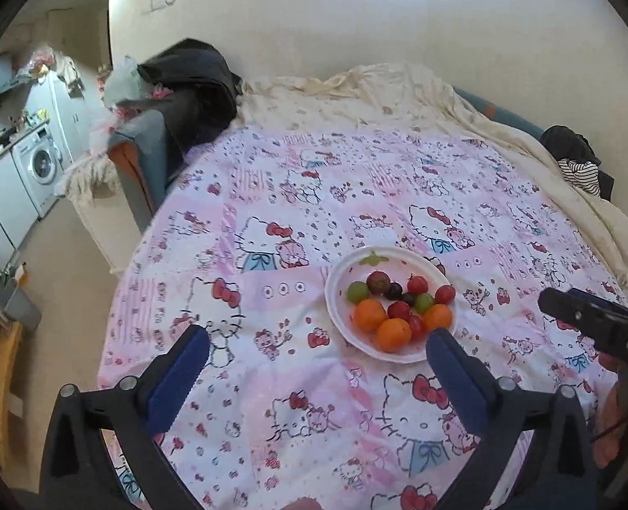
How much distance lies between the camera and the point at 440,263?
15.10 inches

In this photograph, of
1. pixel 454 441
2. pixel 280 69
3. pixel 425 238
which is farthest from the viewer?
pixel 280 69

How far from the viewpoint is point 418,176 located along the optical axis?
0.59m

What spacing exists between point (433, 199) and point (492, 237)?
0.524ft

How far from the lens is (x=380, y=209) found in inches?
19.54

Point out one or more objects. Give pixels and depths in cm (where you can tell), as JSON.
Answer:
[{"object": "white plate", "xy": [340, 274], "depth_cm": 36.9}, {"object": "cream sheet", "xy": [357, 96], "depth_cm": 118.1}, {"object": "washing machine", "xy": [39, 162]}]

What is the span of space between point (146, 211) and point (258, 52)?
1264 mm

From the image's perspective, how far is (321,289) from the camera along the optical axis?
35.5cm

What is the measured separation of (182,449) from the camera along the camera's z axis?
0.18 m

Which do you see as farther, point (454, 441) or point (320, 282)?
point (320, 282)

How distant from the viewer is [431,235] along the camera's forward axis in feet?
1.46

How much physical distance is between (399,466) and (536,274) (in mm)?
430

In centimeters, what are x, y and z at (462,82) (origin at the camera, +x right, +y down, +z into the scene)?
(89.4, -104.5, 109.5)

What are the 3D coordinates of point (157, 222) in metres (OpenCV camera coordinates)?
(-0.261, -0.053, 0.369)

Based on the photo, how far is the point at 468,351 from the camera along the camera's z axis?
0.962 ft

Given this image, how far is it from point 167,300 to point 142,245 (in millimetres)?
108

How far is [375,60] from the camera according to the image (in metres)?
1.24

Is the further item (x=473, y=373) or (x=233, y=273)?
(x=233, y=273)
